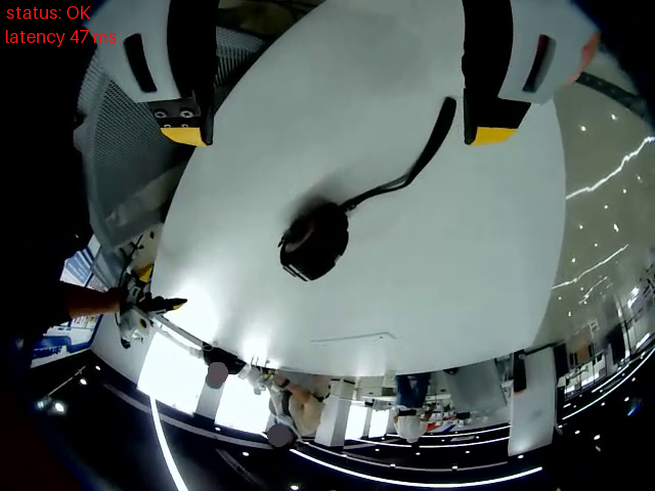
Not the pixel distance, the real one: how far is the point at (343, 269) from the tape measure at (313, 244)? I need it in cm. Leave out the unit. 16.0
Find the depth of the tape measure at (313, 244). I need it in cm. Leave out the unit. 23.1
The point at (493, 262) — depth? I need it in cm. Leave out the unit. 28.9
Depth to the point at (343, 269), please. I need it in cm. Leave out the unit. 37.7
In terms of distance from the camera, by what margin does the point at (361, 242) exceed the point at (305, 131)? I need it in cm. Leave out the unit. 10.4
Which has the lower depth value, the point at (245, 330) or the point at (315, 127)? point at (315, 127)
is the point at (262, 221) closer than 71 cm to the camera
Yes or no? Yes
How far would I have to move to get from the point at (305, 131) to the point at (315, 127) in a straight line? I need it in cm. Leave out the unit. 1.3
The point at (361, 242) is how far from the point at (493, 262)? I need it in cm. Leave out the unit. 23.7
